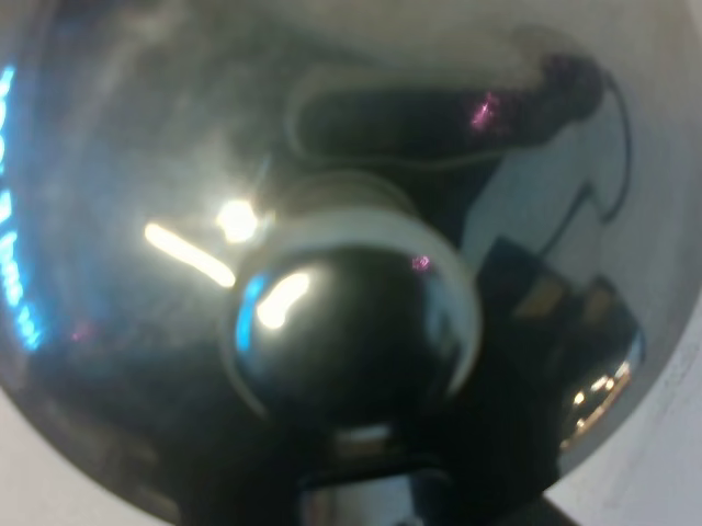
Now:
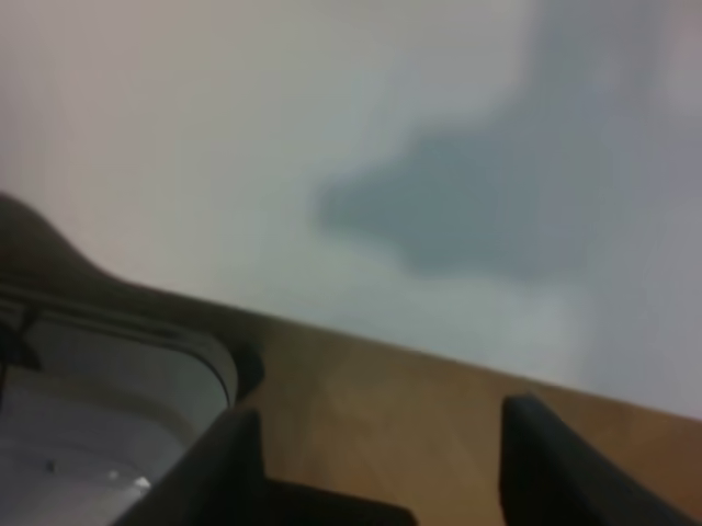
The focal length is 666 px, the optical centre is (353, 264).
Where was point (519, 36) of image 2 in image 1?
out of view
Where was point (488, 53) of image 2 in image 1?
out of view
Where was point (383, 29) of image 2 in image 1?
out of view
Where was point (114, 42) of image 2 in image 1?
out of view
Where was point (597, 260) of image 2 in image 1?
out of view
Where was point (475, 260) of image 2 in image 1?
out of view
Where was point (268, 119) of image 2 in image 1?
out of view
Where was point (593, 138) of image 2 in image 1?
out of view
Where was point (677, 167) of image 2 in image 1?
out of view
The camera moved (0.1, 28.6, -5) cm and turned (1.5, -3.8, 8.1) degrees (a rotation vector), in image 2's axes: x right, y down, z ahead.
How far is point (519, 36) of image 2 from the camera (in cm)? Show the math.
In image 1: out of view, so can't triangulate
Depth by eye: about 29.0 cm
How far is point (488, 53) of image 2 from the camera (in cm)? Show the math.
In image 1: out of view, so can't triangulate
Depth by eye: about 29.1 cm
